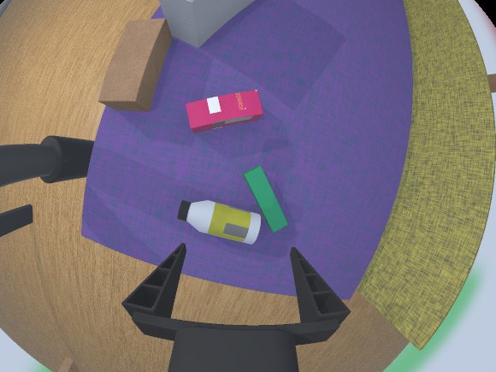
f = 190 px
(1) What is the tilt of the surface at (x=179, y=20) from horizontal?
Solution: 90 degrees
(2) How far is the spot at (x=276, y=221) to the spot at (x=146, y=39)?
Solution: 33.3 centimeters
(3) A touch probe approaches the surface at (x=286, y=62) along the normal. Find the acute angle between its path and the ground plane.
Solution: 90 degrees
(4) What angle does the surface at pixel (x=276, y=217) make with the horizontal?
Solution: 0 degrees
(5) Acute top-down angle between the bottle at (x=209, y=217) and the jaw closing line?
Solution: 15 degrees
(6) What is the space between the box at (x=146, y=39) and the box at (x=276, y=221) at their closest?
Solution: 17.6 centimeters
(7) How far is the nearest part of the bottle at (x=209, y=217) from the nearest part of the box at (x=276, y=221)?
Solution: 0.6 centimeters
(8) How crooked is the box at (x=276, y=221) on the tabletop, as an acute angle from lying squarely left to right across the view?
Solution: 63 degrees
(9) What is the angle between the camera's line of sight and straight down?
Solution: 11 degrees
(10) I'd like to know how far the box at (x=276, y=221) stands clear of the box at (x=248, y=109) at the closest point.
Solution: 6.9 centimeters
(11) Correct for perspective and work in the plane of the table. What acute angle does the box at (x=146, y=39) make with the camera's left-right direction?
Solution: 79 degrees
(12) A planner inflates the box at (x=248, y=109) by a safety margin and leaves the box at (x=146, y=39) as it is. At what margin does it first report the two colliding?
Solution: 6.4 centimeters
